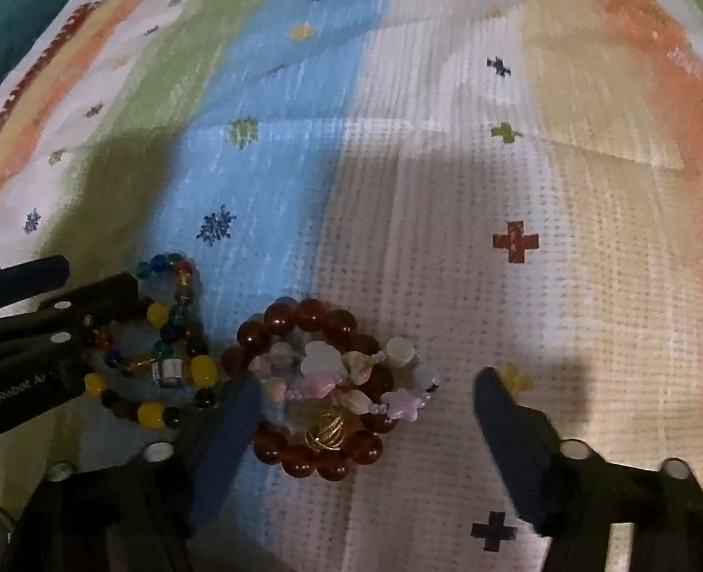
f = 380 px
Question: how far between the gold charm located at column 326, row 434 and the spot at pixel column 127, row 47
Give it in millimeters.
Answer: They're about 412 millimeters apart.

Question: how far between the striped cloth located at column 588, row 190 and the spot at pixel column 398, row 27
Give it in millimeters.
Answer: They're about 162 millimeters apart.

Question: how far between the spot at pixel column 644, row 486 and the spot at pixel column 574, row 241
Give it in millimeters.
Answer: They're about 111 millimeters apart.

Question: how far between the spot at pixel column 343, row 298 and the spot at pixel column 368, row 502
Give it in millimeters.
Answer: They're about 81 millimeters apart.

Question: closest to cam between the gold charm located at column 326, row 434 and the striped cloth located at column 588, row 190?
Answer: The gold charm is closer.

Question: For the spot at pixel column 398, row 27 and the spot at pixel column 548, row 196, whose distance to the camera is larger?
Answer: My answer is the spot at pixel column 398, row 27.

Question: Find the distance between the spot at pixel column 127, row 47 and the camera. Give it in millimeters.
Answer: Approximately 285 millimeters.

